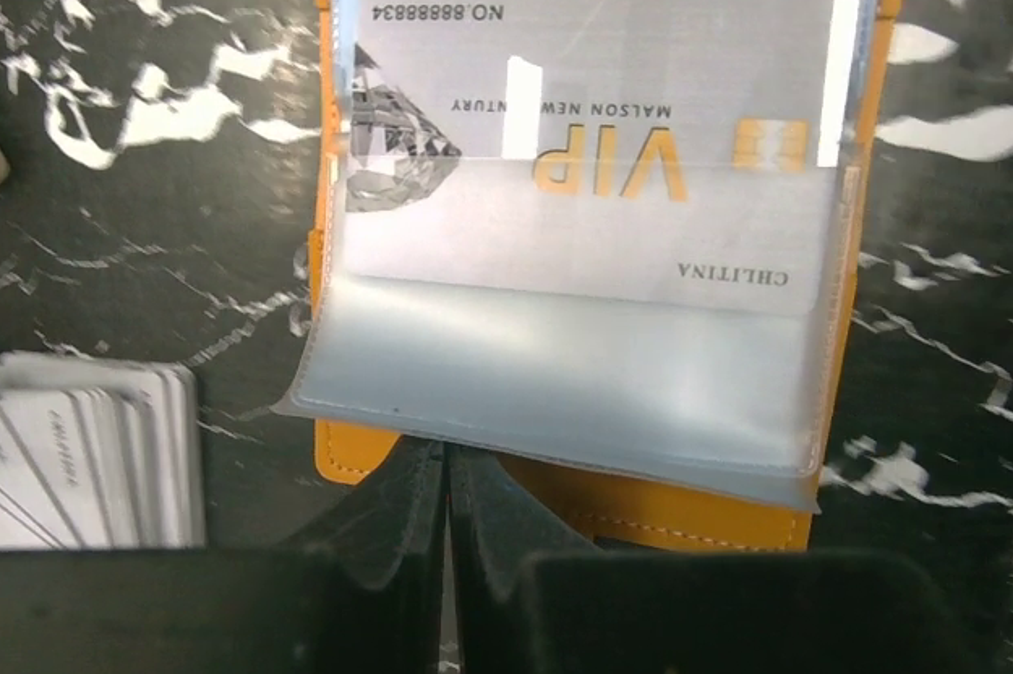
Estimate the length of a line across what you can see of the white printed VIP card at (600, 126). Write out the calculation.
Real size ~ 8.6 cm
Opposite edges: (353, 104), (842, 149)
Apparent size = sqrt((842 - 353)**2 + (149 - 104)**2) = 491 px
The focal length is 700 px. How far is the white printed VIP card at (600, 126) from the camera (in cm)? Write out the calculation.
Depth = focal length * real size / apparent size = 700 * 8.6 / 491 = 12.3 cm
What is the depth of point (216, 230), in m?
0.161
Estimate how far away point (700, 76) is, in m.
0.116
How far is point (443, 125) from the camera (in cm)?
12.9
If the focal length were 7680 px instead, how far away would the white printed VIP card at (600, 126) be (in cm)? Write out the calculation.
Depth = focal length * real size / apparent size = 7680 * 8.6 / 491 = 134.5 cm
